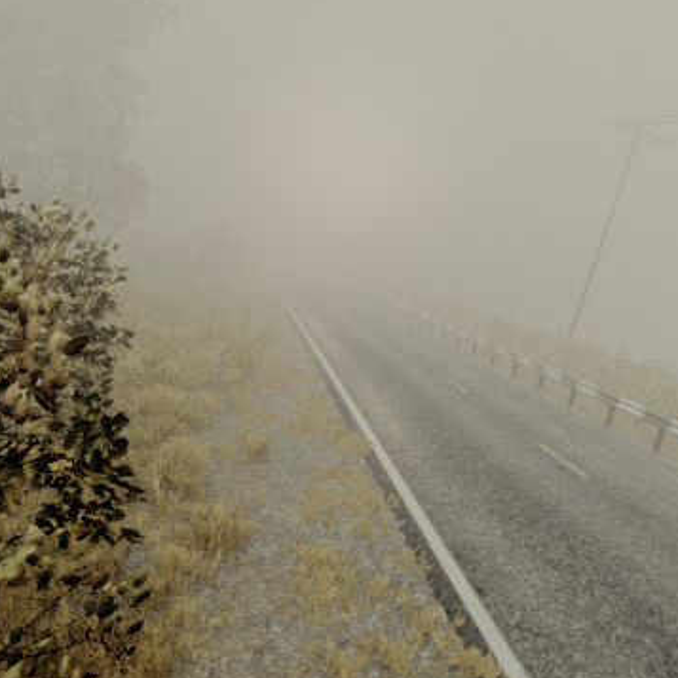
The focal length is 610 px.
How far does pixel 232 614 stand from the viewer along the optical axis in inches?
202

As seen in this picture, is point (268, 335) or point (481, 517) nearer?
point (481, 517)

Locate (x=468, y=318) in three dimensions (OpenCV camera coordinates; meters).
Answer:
(7.16, -1.11, 32.77)

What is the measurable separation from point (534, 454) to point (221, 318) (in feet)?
38.6

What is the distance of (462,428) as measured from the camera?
1193 cm

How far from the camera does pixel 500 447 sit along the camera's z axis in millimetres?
11021

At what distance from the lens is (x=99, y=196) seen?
31796 mm

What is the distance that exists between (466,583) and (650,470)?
7557mm

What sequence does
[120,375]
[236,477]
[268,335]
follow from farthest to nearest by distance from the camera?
[268,335]
[120,375]
[236,477]

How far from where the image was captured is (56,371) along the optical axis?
2340 mm

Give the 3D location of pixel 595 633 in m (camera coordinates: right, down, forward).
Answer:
(2.38, 2.72, 5.37)

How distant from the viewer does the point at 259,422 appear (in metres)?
10.6

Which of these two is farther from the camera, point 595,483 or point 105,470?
point 595,483

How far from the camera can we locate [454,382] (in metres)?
16.9

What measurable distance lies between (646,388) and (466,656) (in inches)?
607

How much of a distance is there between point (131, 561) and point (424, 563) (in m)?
2.88

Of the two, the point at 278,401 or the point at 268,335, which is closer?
the point at 278,401

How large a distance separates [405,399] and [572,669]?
29.4 ft

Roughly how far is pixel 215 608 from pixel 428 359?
15840 mm

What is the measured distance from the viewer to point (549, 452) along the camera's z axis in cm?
1125

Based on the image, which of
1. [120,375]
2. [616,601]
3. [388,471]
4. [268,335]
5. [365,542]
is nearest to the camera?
[616,601]

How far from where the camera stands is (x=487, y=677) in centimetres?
464
